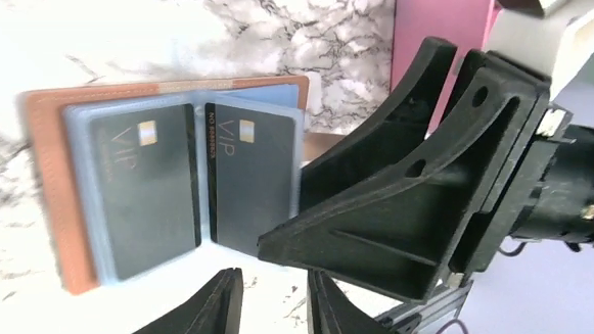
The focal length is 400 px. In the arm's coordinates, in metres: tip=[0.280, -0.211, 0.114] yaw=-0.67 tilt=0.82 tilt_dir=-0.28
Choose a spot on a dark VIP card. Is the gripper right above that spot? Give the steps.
Dark VIP card: pixel (250, 143)
Spot straight below the gripper: (155, 196)
Offset right in the picture ≈ 0.047 m
Offset up in the picture ≈ 0.021 m
Picture right, in the arm's axes = (cos(yaw), sin(yaw)) = (cos(-0.67), sin(-0.67)) = (0.784, -0.621)
Picture up, in the arm's axes = (-sin(yaw), cos(yaw)) = (0.621, 0.784)
Move = offset right · picture right + offset up · picture up = 0.047 · (0.784, -0.621) + 0.021 · (0.621, 0.784) = (0.050, -0.013) m
Target = tip + move = (0.280, -0.211) + (0.050, -0.013) = (0.330, -0.224) m
Distance to move = √(0.050² + (-0.013)²) = 0.052 m
Lined up (within 0.02 m)? 0.052 ≥ 0.02, so no
